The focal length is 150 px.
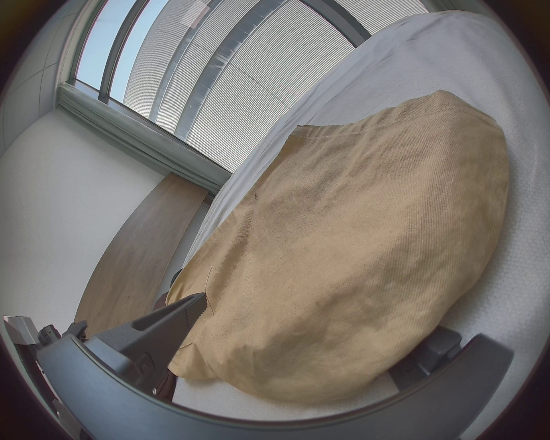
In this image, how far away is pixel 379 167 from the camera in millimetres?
73

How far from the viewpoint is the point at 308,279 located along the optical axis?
0.07 meters

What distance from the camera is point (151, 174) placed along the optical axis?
3.389ft

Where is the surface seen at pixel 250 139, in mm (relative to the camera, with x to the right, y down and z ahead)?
(-185, -618, 1047)

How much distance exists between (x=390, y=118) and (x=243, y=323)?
18.0cm

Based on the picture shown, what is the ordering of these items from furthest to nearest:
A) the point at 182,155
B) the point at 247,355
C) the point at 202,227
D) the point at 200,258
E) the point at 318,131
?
the point at 182,155
the point at 202,227
the point at 200,258
the point at 318,131
the point at 247,355

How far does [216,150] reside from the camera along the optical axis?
1.10 meters

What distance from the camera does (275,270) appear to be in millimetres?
110

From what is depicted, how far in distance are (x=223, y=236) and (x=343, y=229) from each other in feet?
0.68

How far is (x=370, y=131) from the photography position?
3.68 inches

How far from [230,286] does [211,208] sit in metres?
0.88

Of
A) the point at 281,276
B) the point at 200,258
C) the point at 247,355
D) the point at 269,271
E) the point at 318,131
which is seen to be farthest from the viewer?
the point at 200,258

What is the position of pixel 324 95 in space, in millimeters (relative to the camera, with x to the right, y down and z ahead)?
(131, -329, 309)

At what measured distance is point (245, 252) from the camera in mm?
190

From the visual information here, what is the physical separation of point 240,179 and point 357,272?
60.4cm

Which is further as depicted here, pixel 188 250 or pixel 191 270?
pixel 188 250

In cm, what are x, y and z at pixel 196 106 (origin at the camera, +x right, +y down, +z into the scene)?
(-59.1, -85.5, 87.3)

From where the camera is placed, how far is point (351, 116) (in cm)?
14.8

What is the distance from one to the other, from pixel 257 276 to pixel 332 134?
0.17 m

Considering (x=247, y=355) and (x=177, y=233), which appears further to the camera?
(x=177, y=233)

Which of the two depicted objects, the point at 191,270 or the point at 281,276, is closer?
the point at 281,276

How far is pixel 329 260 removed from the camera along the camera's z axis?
0.230 ft

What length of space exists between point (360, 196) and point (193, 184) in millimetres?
1380
